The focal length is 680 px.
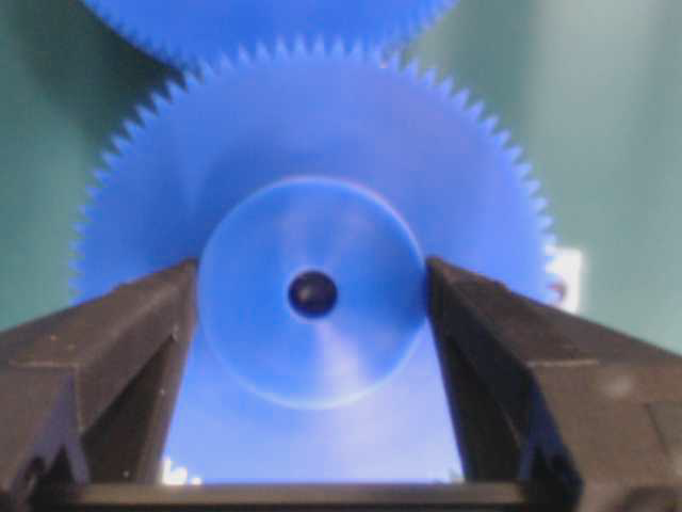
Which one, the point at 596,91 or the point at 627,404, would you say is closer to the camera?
the point at 627,404

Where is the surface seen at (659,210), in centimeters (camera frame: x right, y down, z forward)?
(11.7, -1.4, 23.9)

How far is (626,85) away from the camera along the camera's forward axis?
9.00 inches

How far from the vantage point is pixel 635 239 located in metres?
0.242

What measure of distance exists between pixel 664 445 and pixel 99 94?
0.677 feet

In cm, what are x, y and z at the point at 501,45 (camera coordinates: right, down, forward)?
(5.8, -6.9, 22.6)

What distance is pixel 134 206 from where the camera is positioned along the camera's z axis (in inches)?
6.29

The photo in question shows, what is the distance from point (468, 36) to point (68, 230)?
0.155 meters

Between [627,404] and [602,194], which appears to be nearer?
[627,404]

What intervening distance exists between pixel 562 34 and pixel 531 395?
0.165 m

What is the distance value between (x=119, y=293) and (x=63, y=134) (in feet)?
0.397

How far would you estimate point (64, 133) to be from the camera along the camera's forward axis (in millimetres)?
236

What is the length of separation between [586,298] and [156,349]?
168 mm

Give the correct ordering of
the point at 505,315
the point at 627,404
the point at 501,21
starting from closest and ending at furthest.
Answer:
the point at 627,404, the point at 505,315, the point at 501,21

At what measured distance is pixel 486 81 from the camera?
0.752 feet

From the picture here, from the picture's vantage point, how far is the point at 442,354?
150mm

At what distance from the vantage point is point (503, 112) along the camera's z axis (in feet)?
0.759

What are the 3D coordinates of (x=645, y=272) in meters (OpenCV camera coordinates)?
(0.115, 0.008, 0.245)

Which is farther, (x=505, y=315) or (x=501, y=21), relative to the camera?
(x=501, y=21)

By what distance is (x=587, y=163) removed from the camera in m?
0.235

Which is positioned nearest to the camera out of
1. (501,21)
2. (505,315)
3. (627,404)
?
(627,404)

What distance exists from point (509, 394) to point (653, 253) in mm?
162

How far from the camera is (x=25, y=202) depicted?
9.51 inches
